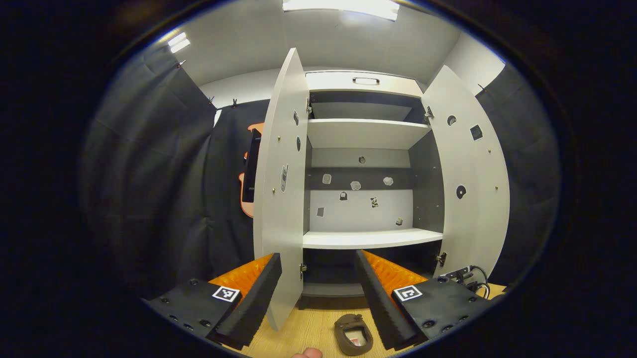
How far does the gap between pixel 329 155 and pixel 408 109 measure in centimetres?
51.7

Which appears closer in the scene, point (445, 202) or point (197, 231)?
point (445, 202)

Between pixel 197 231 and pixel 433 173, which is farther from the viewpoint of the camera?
pixel 197 231

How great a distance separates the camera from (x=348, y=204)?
74.2cm

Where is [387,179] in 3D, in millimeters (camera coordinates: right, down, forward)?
(351, -8, 742)

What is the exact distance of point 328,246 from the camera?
1.568ft

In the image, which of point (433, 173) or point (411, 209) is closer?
point (433, 173)

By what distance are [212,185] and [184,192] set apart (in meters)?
0.233

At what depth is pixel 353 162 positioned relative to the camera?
0.777 meters

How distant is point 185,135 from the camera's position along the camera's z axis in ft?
2.637

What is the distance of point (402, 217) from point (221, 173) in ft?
4.123

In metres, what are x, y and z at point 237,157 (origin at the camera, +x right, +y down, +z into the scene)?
(-0.628, -0.213, 1.135)

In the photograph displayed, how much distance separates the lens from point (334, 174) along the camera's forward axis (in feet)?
2.487

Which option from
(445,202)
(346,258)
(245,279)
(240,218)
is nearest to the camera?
(245,279)

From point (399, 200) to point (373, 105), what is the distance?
561mm

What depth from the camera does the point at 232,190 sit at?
3.570 ft

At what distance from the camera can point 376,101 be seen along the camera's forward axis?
63.7cm

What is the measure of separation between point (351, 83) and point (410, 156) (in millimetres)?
502

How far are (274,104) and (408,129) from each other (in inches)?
21.78

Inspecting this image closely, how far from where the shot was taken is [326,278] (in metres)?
0.592

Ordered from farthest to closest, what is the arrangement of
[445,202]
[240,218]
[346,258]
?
[240,218] → [346,258] → [445,202]

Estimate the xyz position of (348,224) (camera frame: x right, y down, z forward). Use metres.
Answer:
(0.149, 0.239, 0.741)

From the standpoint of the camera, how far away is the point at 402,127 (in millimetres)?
549
